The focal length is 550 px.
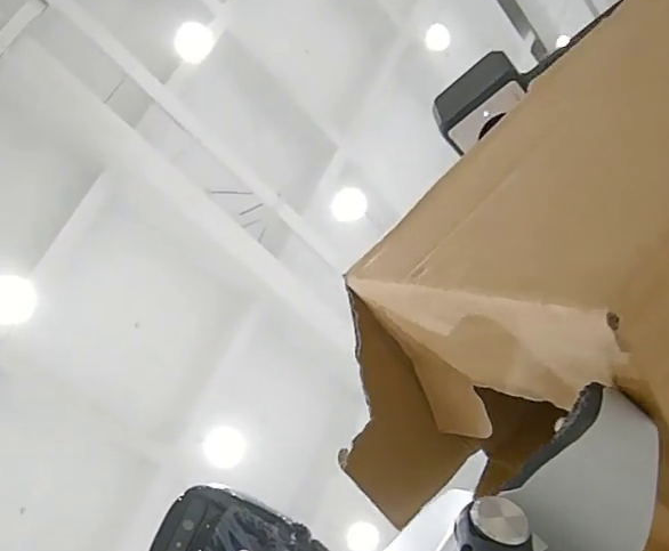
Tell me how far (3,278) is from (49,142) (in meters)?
1.150

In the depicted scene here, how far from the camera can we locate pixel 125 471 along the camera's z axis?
4.086 meters

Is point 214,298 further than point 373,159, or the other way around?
point 373,159

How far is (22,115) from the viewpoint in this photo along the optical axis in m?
4.080

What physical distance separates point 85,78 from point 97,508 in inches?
136.44

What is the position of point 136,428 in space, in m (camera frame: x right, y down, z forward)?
(-1.674, 1.263, 4.154)

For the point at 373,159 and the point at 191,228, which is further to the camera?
the point at 373,159

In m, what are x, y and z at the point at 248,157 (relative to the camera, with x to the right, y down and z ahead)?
(-0.829, -0.974, 4.835)

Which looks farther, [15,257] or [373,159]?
[373,159]

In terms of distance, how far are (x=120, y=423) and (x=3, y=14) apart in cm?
333.8

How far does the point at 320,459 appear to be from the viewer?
4840 millimetres

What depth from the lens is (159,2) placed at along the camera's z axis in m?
4.565

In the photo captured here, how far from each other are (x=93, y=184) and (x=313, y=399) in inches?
103.06

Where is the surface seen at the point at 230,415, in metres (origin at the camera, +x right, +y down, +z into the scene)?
(-0.962, 1.221, 4.500)

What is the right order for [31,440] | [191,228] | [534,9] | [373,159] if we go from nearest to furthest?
1. [31,440]
2. [191,228]
3. [373,159]
4. [534,9]

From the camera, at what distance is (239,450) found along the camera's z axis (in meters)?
4.500

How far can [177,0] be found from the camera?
4.646 meters

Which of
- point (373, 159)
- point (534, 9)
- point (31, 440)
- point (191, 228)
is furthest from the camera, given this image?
point (534, 9)

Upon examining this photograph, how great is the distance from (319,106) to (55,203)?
2472mm

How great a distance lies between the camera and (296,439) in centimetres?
476.0

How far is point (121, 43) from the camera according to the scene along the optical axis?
4.389 metres

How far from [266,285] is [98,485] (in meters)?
2.180

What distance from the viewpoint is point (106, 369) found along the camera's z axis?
4.111 meters
